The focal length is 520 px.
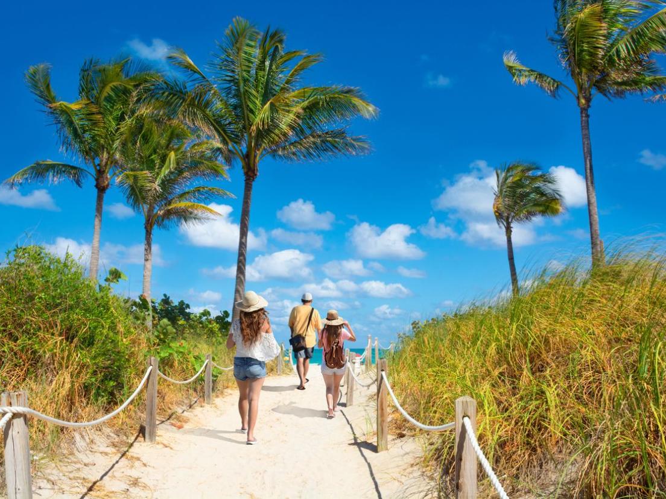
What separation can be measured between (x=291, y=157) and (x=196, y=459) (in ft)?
38.3

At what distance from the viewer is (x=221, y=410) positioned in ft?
29.7

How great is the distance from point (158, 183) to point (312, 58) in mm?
7888

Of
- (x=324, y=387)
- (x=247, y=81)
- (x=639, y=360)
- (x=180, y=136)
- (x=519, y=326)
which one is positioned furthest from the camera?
(x=180, y=136)

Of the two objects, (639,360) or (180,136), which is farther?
(180,136)

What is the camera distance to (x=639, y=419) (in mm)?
3323

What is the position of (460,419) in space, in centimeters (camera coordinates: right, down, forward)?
(85, 113, 346)

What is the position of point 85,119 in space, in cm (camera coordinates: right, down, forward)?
(-928, -487, 1941)

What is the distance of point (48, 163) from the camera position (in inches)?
802

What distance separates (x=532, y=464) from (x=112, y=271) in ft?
35.5

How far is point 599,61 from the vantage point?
1680cm

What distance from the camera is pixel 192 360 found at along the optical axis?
30.9 feet

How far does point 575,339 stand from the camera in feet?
15.8

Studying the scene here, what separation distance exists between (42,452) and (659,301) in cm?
603

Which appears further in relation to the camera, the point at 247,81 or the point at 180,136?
the point at 180,136

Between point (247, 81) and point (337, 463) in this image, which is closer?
point (337, 463)

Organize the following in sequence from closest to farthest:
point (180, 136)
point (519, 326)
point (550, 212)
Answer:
point (519, 326), point (180, 136), point (550, 212)

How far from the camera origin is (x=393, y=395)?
550 cm

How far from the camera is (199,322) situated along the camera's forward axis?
15705mm

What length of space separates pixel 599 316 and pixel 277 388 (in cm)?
826

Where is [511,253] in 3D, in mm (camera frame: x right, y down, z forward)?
(10399, 229, 30209)

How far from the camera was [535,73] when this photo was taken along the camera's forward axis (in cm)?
1900

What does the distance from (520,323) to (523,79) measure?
53.6 feet
